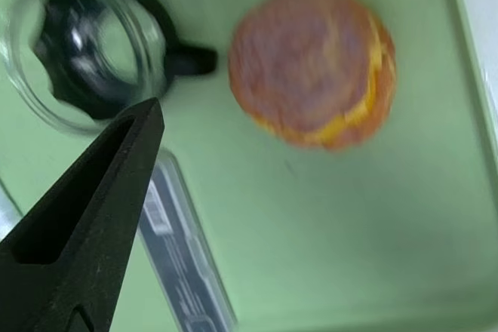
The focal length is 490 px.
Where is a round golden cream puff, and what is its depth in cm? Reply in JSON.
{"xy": [311, 68], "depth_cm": 20.3}
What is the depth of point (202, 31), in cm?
26.5
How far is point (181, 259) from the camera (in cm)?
29.5
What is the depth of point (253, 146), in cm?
27.8
